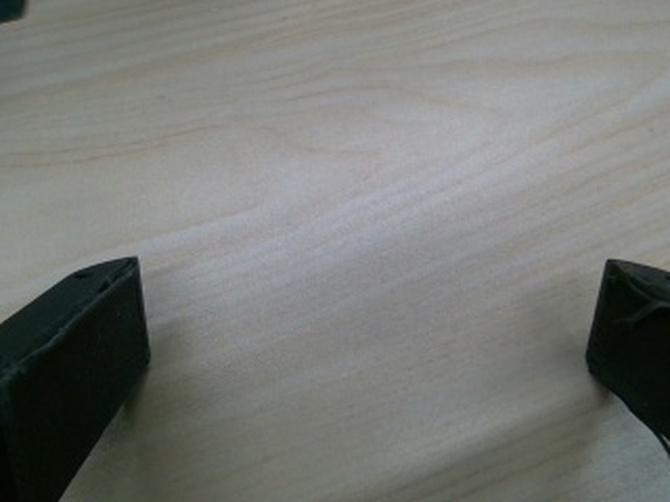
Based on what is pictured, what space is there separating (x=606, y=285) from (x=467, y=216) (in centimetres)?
3.7

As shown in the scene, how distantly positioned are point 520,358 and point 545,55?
0.093m

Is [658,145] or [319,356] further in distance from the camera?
[658,145]

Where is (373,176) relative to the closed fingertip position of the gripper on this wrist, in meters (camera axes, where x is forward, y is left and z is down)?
(0.003, -0.002, -0.025)

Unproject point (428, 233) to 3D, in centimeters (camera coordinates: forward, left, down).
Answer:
(10.8, -2.2, -0.4)

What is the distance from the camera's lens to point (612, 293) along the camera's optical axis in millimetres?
79

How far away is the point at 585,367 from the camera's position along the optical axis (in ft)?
0.312

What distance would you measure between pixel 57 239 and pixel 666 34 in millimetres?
184

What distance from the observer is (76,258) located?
10.5cm

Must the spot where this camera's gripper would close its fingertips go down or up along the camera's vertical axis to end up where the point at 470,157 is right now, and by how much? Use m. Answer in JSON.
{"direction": "up", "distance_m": 0.031}

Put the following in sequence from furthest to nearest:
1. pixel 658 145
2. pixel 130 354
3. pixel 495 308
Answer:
pixel 658 145, pixel 495 308, pixel 130 354

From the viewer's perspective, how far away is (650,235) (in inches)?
4.30

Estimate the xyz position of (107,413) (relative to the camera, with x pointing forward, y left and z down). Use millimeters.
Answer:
(71, 36, 26)

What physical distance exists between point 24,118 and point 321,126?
83 millimetres

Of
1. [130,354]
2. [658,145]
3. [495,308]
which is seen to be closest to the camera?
[130,354]

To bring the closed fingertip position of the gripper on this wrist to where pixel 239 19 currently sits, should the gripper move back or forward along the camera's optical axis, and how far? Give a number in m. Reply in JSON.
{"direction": "forward", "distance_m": 0.029}

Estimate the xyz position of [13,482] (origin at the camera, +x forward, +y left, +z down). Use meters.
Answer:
(0.053, 0.039, 0.028)

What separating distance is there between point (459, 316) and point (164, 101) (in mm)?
98

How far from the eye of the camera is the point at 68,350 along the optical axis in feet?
0.203

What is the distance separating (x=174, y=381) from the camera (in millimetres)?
92

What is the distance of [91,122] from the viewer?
122 millimetres

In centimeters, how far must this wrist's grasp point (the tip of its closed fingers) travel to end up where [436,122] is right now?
4.7

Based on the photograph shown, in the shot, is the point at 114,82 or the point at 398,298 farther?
the point at 114,82

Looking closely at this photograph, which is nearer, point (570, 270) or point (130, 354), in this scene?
point (130, 354)

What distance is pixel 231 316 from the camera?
9.9 centimetres

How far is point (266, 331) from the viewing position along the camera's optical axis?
0.320 feet
